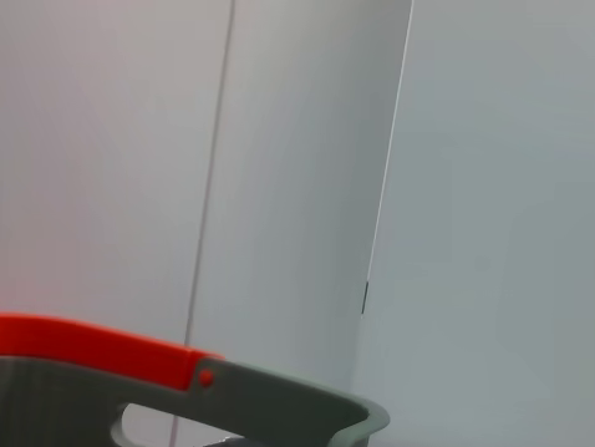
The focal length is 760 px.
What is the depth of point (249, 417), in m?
0.403
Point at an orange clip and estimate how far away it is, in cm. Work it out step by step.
Position in the image: (97, 348)
Edges: (97, 368), (105, 328)
Size in pixels = √((105 - 97)² + (368 - 328)²) = 41 px
Physical size ≈ 2.4 cm
Depth = focal length × physical size / size in pixels = 760 × 2.4 / 41 = 44.5 cm
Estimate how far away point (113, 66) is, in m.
0.497
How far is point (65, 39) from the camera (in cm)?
45.9
